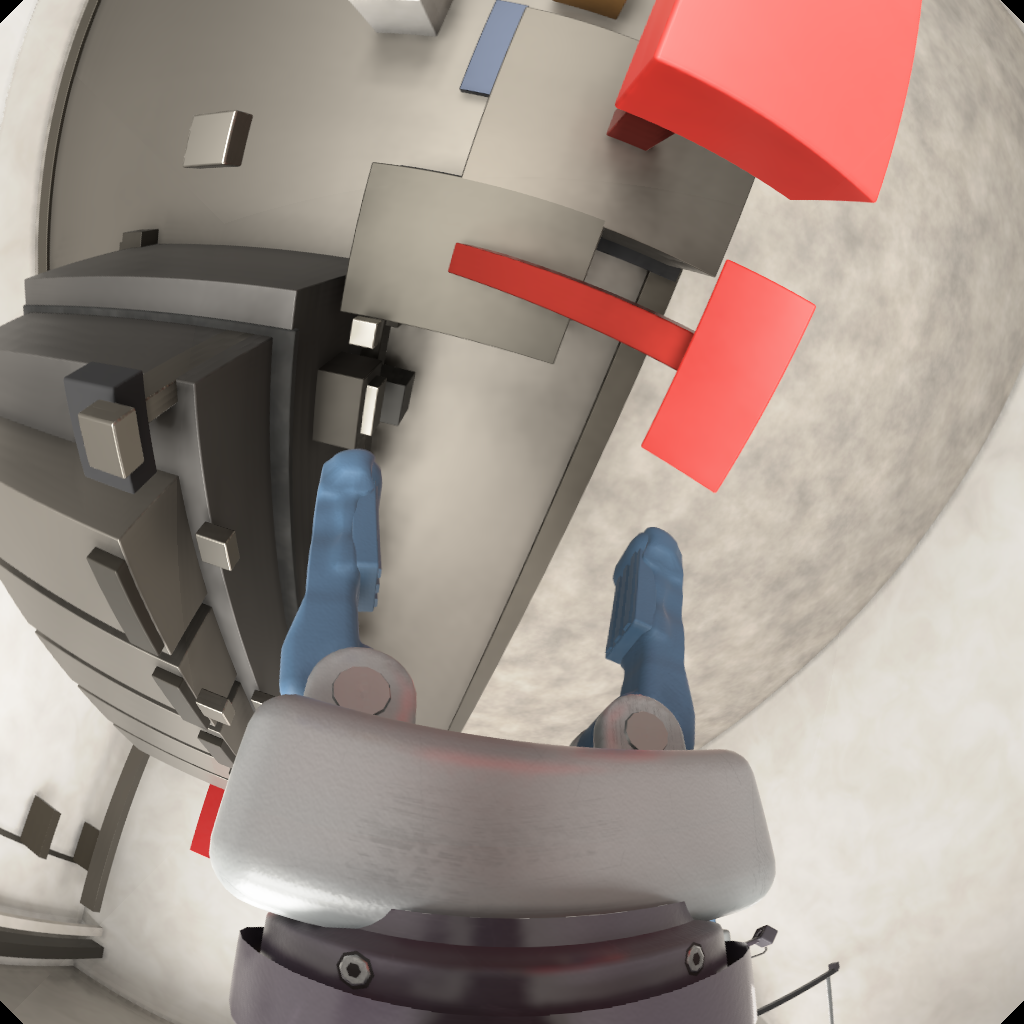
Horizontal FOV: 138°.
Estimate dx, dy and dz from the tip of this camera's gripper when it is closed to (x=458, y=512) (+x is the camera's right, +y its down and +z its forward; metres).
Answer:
(-0.106, -0.001, 0.727)

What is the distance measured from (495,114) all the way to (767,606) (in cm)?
267.8

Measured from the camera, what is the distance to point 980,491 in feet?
4.84

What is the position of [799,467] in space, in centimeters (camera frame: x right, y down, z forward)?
(133.3, -20.6, 166.2)

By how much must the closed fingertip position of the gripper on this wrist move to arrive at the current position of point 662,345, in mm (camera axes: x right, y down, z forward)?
(121, -134, 183)

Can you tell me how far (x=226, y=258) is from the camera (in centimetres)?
41.3

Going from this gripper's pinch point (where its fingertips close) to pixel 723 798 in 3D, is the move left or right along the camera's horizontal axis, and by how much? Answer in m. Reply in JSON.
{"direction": "right", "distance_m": 0.031}

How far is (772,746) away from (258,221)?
4.17 metres

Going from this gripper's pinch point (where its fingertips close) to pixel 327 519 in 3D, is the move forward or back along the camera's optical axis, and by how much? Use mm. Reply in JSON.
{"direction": "back", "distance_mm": 33}

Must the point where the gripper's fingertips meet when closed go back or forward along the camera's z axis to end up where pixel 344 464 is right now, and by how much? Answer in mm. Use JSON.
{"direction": "back", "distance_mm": 23}

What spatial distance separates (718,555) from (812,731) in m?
1.95

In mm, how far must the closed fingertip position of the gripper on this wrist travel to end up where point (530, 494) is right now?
700

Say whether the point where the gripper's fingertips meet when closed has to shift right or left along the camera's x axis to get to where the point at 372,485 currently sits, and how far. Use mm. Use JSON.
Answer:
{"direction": "left", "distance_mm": 33}

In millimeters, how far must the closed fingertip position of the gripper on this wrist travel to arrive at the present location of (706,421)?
225

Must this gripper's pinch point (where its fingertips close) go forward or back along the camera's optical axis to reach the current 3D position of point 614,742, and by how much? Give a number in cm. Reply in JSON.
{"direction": "back", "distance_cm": 5.8}

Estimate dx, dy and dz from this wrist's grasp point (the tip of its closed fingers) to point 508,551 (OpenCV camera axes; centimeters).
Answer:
(-0.6, 8.2, 78.6)

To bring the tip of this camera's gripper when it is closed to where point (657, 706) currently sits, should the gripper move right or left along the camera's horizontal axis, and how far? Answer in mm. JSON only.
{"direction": "right", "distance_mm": 30}

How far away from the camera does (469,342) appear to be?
2.122ft

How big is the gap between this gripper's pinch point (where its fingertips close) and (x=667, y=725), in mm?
72

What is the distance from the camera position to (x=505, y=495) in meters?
0.82
